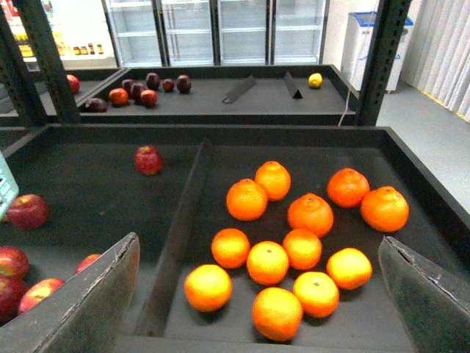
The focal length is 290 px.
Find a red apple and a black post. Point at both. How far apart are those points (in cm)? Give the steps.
Red apple: pixel (149, 159), depth ≈ 83.9 cm
Black post: pixel (392, 11), depth ≈ 79.0 cm
Offset across the image ≈ 78.6 cm
Depth offset = 83.9 - 79.0 = 4.9 cm
Total distance = √(offset across the image² + depth offset²) = √(78.6² + 4.9²) = 78.8 cm
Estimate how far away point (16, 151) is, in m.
0.896
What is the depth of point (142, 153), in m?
0.849
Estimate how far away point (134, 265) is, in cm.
9.4
